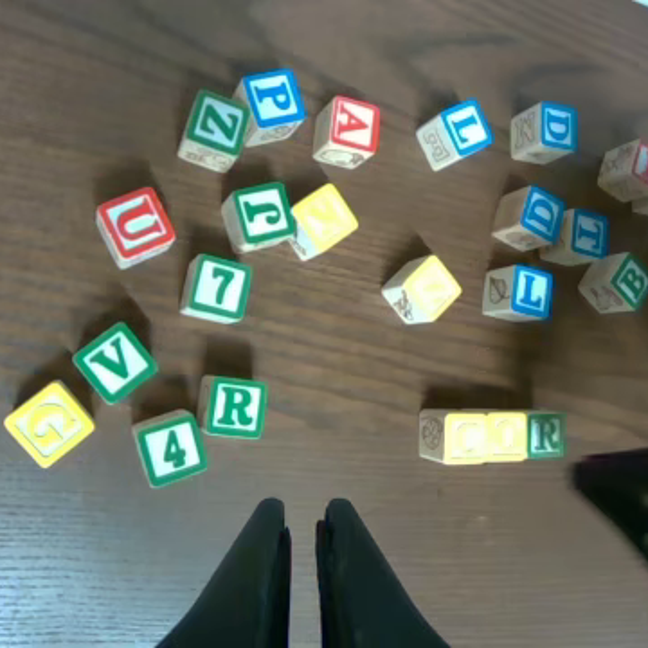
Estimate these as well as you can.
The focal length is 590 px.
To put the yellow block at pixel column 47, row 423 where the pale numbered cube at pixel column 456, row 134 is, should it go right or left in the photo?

Right.

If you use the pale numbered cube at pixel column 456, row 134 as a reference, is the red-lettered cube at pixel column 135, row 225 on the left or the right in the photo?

Left.

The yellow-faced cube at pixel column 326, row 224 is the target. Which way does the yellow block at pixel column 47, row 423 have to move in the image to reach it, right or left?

Right.

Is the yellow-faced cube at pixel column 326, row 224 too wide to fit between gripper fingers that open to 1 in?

Yes.

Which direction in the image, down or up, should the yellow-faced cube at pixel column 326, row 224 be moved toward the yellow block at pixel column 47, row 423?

Down.

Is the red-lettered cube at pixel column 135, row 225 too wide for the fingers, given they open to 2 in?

No.

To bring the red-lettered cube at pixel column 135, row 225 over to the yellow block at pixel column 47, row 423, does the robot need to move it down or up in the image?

Down.

